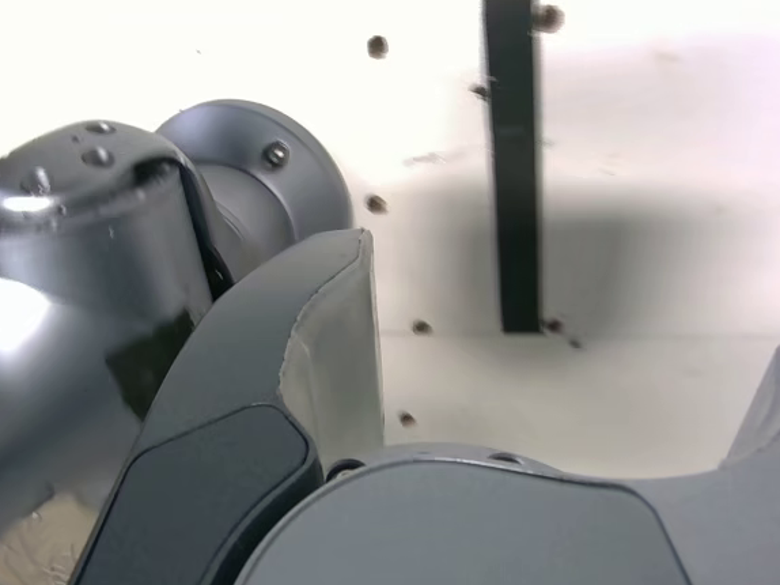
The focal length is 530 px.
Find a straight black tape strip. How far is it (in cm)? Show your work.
Pixel: (515, 166)
Endpoints: (492, 162), (540, 162)
Size in the image = 540 - 492 = 48 px
True size ~ 1.9 cm
Depth = focal length * true size / size in the image = 530 * 1.9 / 48 = 21.0 cm
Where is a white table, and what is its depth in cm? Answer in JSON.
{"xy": [669, 414], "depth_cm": 26.8}
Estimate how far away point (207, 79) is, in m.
0.231
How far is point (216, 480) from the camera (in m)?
0.066
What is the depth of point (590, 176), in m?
0.215
